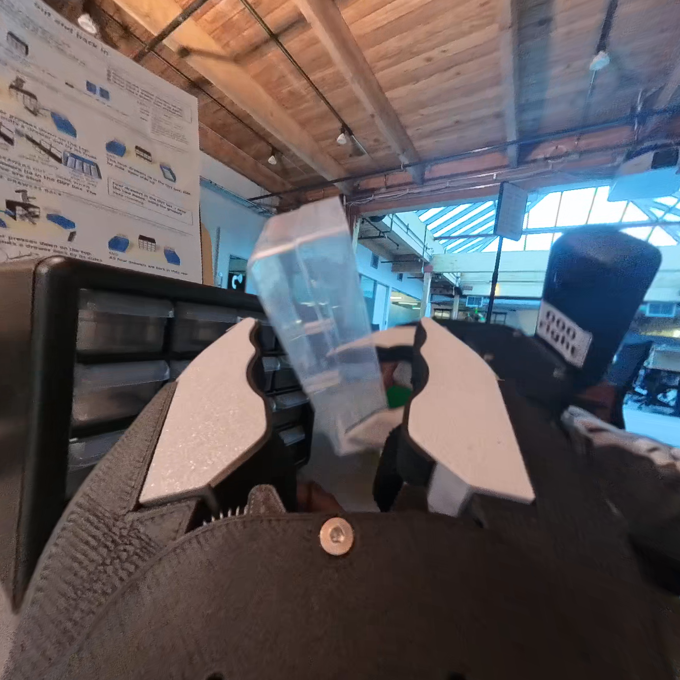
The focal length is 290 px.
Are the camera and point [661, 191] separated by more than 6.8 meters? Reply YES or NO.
NO
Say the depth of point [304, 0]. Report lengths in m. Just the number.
2.046
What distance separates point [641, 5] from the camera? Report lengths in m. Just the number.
2.060
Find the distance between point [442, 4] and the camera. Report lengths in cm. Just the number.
220.7
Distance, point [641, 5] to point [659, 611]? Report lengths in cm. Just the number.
374.0
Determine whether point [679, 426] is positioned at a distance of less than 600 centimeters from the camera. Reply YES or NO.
YES
